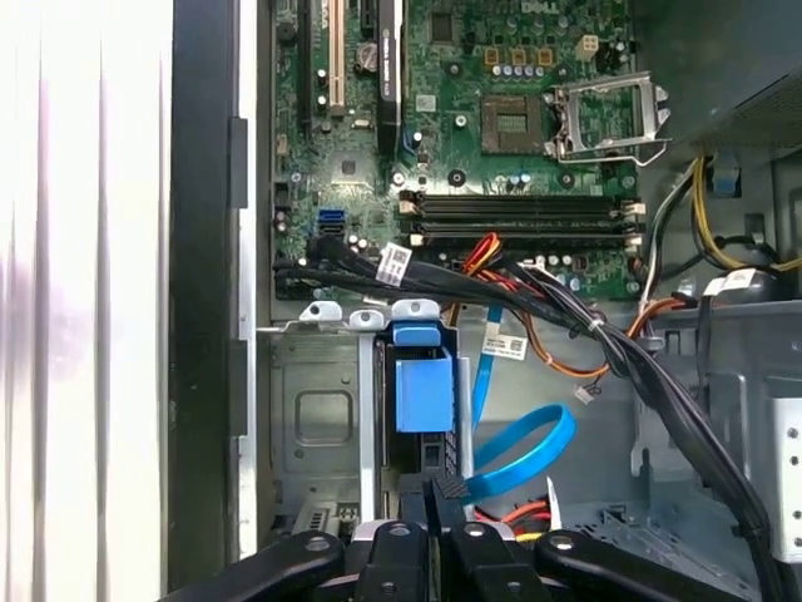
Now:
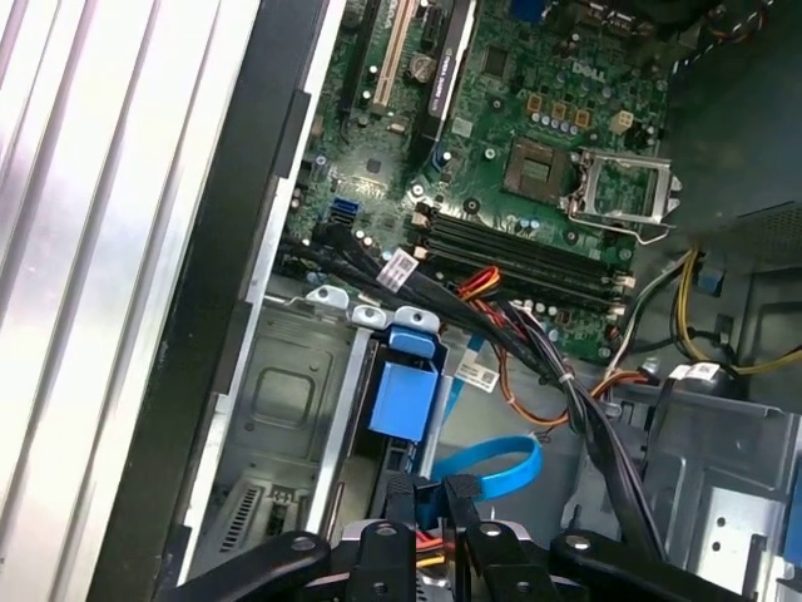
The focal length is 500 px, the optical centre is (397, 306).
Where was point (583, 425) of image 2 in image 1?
[626, 368]
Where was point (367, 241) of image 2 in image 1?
[362, 243]
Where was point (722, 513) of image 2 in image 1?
[790, 424]
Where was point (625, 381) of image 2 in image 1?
[663, 311]
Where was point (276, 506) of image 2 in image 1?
[343, 523]
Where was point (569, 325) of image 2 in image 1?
[589, 269]
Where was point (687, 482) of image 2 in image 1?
[751, 398]
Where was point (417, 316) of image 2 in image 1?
[416, 306]
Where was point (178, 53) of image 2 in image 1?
[135, 115]
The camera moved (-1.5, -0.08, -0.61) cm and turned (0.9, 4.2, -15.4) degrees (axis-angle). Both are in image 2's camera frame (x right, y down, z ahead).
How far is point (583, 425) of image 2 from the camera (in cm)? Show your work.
Match in image 1: (626, 368)
Lens distortion: small
Corrected for the turn = (626, 368) rotated by (-0.9, -4.2, 15.4) degrees = (559, 426)
Parallax in x = 559 - 583 = -24 px
Pixels from centre = 559 - 397 = 162 px
Depth = (focal length * move right - pixels from centre * move ahead) / parallax = (500 * (-1.5) - 162 * (-0.61)) / (-24) = (-750 - (-98.82)) / (-24) = -651.18 / (-24) = 27.1 cm
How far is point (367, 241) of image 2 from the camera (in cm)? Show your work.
Match in image 1: (362, 243)
Lens distortion: small
Corrected for the turn = (362, 243) rotated by (-0.9, -4.2, 15.4) degrees = (343, 239)
Parallax in x = 343 - 367 = -24 px
Pixels from centre = 343 - 397 = -54 px
Depth = (focal length * move right - pixels from centre * move ahead) / parallax = (500 * (-1.5) - (-54) * (-0.61)) / (-24) = (-750 - 32.94) / (-24) = -782.94 / (-24) = 32.6 cm
